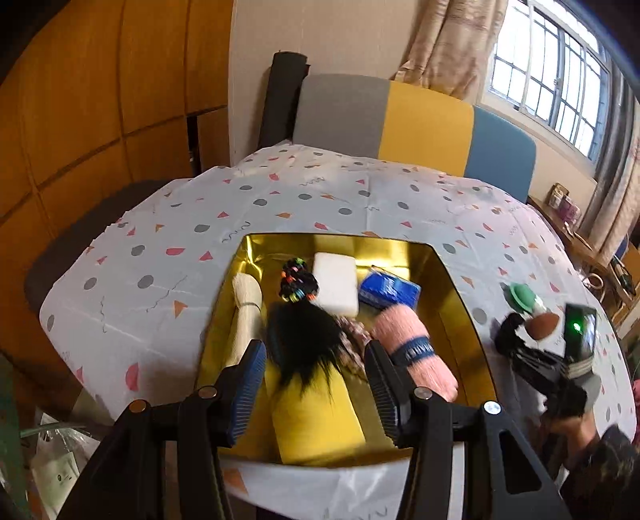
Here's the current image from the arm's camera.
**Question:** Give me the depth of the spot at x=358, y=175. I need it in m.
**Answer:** 0.636 m

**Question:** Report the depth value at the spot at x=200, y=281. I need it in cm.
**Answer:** 32.9 cm

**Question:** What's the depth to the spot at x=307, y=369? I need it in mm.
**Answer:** 203 mm

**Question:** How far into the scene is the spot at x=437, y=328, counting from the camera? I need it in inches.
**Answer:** 11.6 in

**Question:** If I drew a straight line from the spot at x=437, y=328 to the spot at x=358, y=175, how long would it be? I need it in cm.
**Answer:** 49.4 cm

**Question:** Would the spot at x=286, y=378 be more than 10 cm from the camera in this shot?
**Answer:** yes

